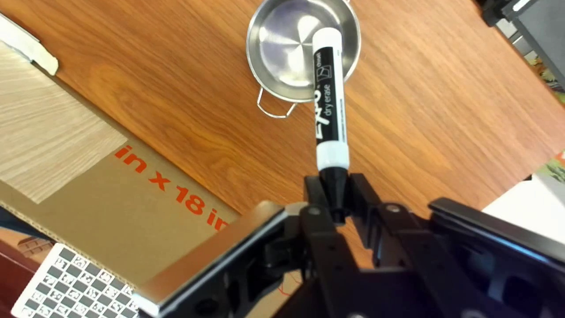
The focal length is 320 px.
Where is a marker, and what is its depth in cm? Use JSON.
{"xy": [332, 149], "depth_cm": 17.2}
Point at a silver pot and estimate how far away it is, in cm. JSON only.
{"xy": [287, 20], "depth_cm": 32.2}
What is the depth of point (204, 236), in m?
0.353
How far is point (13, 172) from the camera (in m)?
0.254
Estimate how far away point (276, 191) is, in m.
0.403
